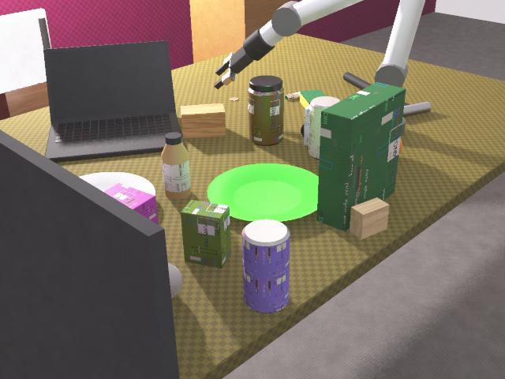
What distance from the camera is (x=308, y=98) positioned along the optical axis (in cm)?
154.1

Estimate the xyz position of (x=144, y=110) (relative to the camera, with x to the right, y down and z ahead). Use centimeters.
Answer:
(-26.8, -19.6, 150.9)

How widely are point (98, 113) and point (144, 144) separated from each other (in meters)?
0.21

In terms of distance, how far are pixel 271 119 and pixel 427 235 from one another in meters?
1.34

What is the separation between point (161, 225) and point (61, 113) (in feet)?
1.81

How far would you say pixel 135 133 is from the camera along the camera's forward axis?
1.41 meters

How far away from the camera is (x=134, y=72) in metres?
1.51

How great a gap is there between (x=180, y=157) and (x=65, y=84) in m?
0.52

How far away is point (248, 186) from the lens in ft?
3.92

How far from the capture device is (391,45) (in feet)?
4.29

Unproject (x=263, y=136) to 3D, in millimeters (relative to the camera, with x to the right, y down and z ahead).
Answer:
(25, -117, 1349)

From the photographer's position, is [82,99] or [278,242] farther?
[82,99]

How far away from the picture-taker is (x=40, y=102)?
2.56 metres

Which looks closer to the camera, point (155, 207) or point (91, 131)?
point (155, 207)

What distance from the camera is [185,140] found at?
1.40 metres

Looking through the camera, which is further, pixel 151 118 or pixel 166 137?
pixel 151 118

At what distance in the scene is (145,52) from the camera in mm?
1522
